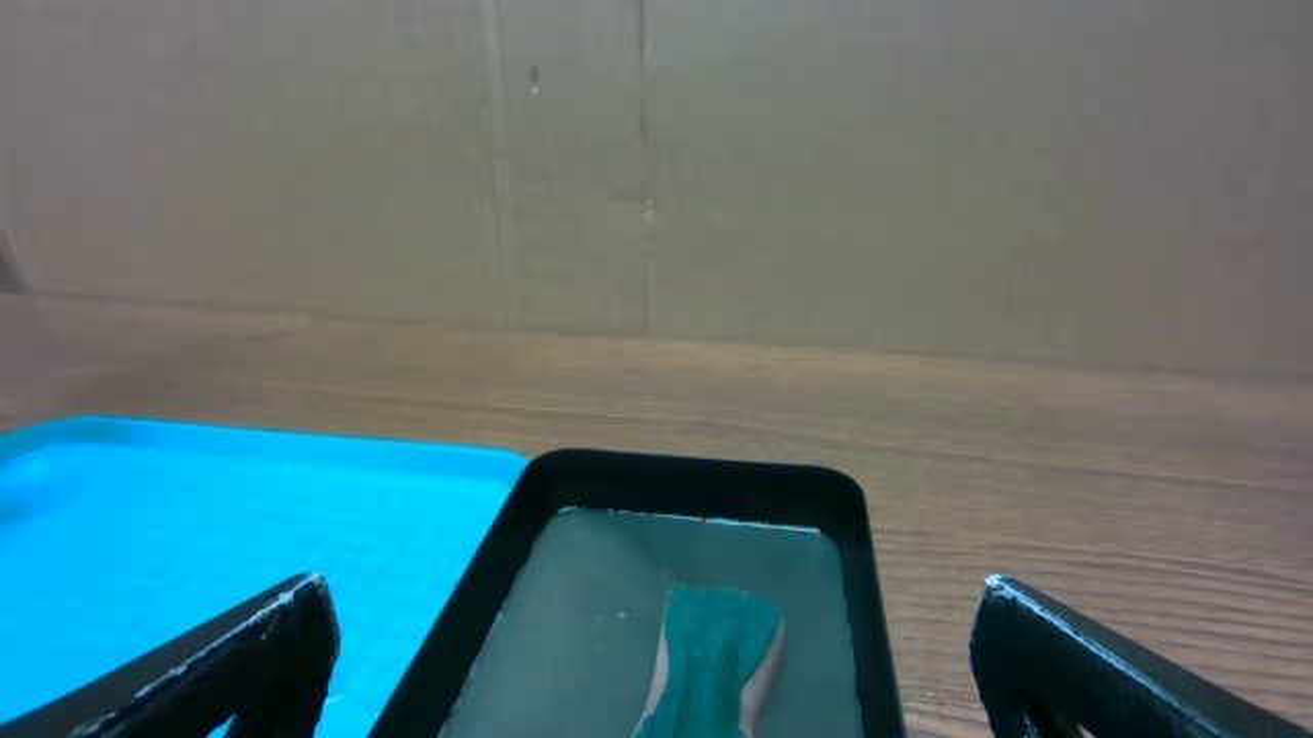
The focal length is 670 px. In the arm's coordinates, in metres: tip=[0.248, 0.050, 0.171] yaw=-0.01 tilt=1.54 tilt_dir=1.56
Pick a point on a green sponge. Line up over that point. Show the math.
Green sponge: at (723, 626)
Where the gripper would land: below the image
Error right in the image: about 0.027 m
Error up in the image: about 0.139 m
Image right, in the arm's axes = (cos(yaw), sin(yaw)) = (cos(-0.01), sin(-0.01)) = (1.000, -0.010)
Image up, in the arm's axes = (-sin(yaw), cos(yaw)) = (0.010, 1.000)
Move = error right * image right + error up * image up = 0.027 * (1.000, -0.010) + 0.139 * (0.010, 1.000) = (0.028, 0.139) m
New position = tip + move = (0.248, 0.050) + (0.028, 0.139) = (0.276, 0.189) m
Length of the move = sqrt(0.028^2 + 0.139^2) = 0.142 m
Lined up already (within 0.02 m)? 0.142 >= 0.02, so no
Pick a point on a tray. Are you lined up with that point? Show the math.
Tray: at (167, 515)
Where the gripper would land: below the image
Error right in the image: about -0.310 m
Error up in the image: about 0.255 m
Image right, in the arm's axes = (cos(yaw), sin(yaw)) = (cos(-0.01), sin(-0.01)) = (1.000, -0.010)
Image up, in the arm's axes = (-sin(yaw), cos(yaw)) = (0.010, 1.000)
Move = error right * image right + error up * image up = -0.310 * (1.000, -0.010) + 0.255 * (0.010, 1.000) = (-0.307, 0.258) m
New position = tip + move = (0.248, 0.050) + (-0.307, 0.258) = (-0.059, 0.308) m
Length of the move = sqrt((-0.307)^2 + 0.258^2) = 0.401 m
Lined up (within 0.02 m)? 0.401 >= 0.02, so no
